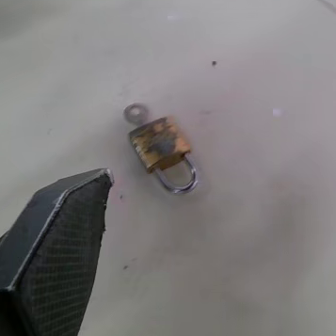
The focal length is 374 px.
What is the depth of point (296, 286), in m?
0.139
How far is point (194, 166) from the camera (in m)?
0.190
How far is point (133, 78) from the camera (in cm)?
22.4
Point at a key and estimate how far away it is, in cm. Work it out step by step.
Position in the image: (135, 112)
Opposite edges: (123, 114), (147, 114)
Size in the image = 147 - 123 = 24 px
True size ≈ 1.4 cm
Distance from the camera = focal length × true size / size in the image = 374 × 1.4 / 24 = 21.8 cm
